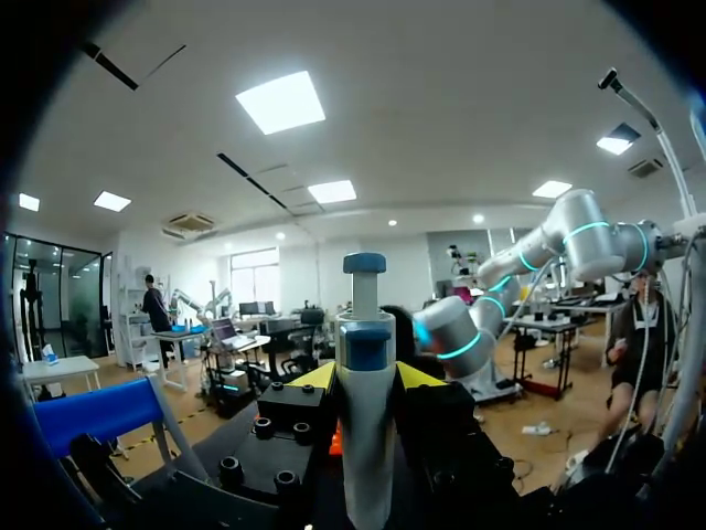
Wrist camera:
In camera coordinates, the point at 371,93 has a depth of 143 cm.
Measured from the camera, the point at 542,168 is 236 cm away.
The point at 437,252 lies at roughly 537 cm from the camera.
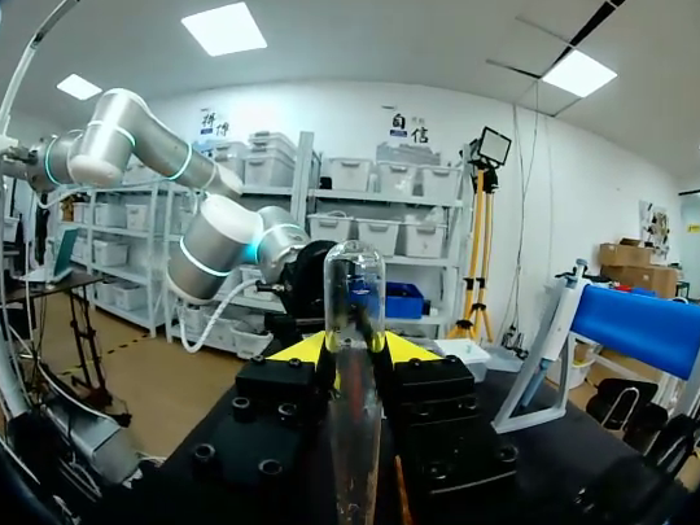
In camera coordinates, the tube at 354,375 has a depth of 13 cm.
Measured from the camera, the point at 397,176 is 182 cm away.
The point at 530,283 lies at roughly 233 cm from the camera.
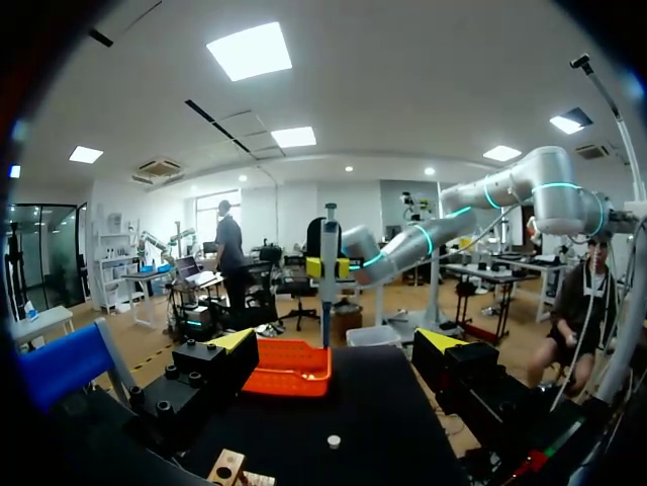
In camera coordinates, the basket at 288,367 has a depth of 55 cm.
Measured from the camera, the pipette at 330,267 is 30 cm away.
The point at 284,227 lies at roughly 523 cm from the camera.
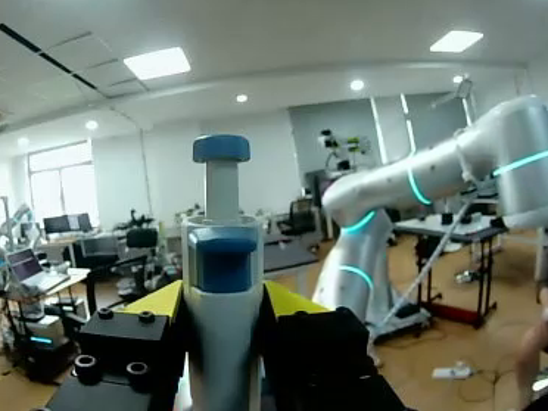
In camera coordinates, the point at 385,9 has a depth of 243 cm.
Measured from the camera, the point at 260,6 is 219 cm away.
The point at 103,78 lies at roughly 282 cm from the camera.
